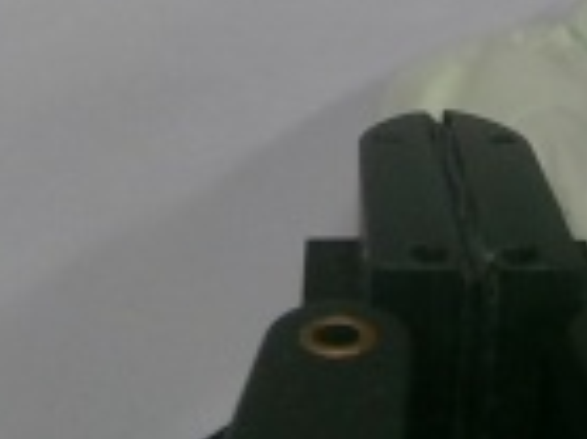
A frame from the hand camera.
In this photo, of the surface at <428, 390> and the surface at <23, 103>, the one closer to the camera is the surface at <428, 390>.
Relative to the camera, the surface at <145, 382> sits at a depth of 155mm.
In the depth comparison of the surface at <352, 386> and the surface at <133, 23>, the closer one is the surface at <352, 386>.
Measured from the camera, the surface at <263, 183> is 175mm away.
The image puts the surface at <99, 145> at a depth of 181mm.
